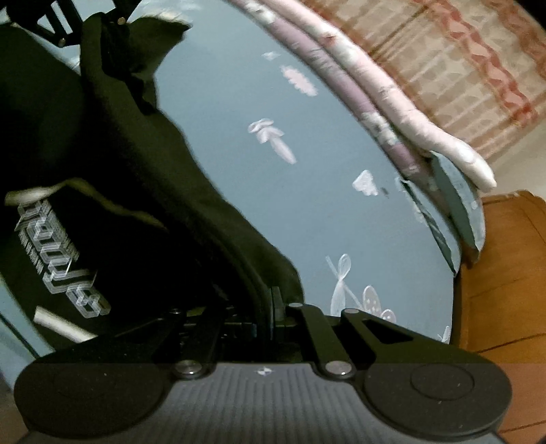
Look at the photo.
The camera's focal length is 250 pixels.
Which one is less deep in the scene, the point at (459,314) or the point at (458,268)?
In the comparison between the point at (459,314) and the point at (458,268), the closer to the camera is the point at (459,314).
Given the point at (177,379) and the point at (328,119), return the one closer to the camera.
In the comparison between the point at (177,379) and the point at (328,119), the closer to the camera is the point at (177,379).
what depth is the point at (113,392) at
The camera is separated from the point at (113,392) by 41 mm.
From the camera's point of view, is the point at (237,108) more than 200 mm away? (yes/no)
yes
Work out how far the point at (451,77) is from the camera's viewpoint.
The camera depth at the point at (451,77) is 1403 mm.
In the actual world, the point at (113,392) is how far from the point at (328,119)?
Measured point to point, the point at (113,392) and the point at (328,119) are 760 mm apart.
What's the as-the-crow-flies distance from the point at (237,108) to the point at (459,314)?
The point at (237,108) and the point at (459,314) sit about 854 mm from each other.
